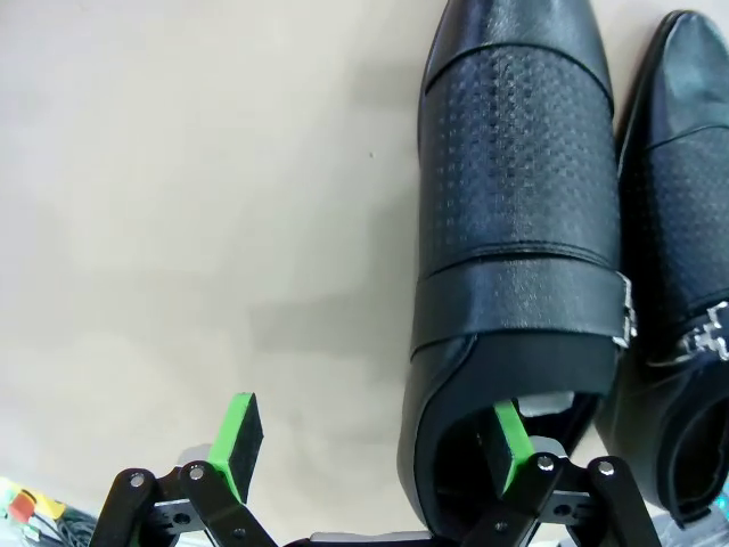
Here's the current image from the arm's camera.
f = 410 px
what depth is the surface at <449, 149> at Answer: 5.3in
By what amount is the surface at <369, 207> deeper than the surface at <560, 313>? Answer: 3.1in
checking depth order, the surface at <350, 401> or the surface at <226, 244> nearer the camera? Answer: the surface at <226, 244>
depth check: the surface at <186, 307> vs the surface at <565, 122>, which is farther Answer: the surface at <186, 307>
